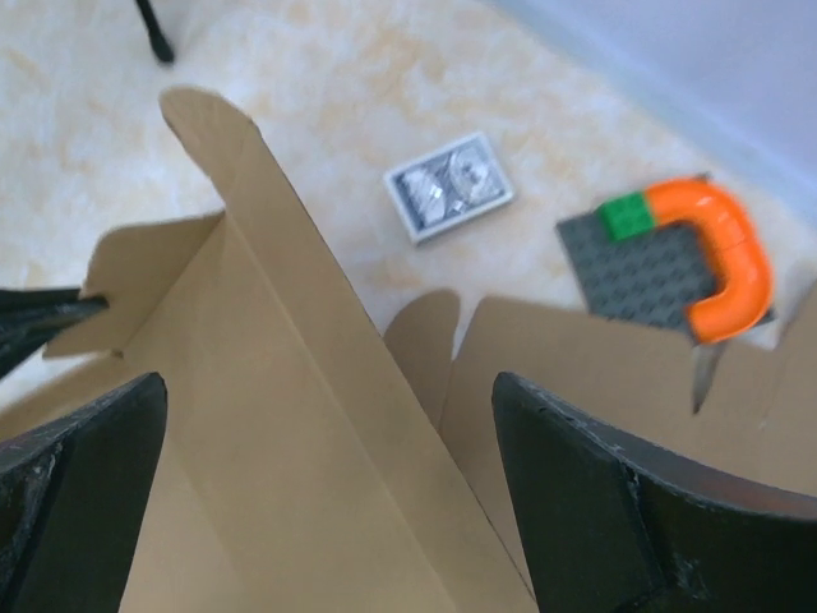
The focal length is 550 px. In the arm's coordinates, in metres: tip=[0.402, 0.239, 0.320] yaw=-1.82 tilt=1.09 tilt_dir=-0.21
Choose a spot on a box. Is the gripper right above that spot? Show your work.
Box: pixel (314, 514)
Where the gripper would land: (348, 403)
Offset right in the image ≈ -0.022 m
Offset up in the image ≈ -0.053 m
Image right, in the arm's axes = (cos(yaw), sin(yaw)) = (cos(-1.82), sin(-1.82)) = (-0.247, -0.969)
Image up, in the arm's axes = (-sin(yaw), cos(yaw)) = (0.969, -0.247)
Move = offset right · image right + offset up · image up = -0.022 · (-0.247, -0.969) + (-0.053) · (0.969, -0.247) = (-0.046, 0.034) m
Goal = tip + move = (0.402, 0.239) + (-0.046, 0.034) = (0.356, 0.273) m
Length of the move = √((-0.046)² + 0.034²) = 0.057 m
Lined up (within 0.02 m)? 0.057 ≥ 0.02, so no
